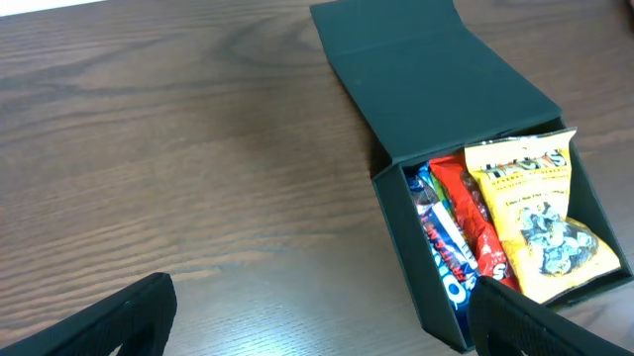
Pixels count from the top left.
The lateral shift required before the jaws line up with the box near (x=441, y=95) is 14 cm right.
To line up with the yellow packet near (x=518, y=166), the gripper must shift right.
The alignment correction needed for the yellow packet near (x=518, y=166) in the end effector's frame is 21 cm right and 6 cm down.
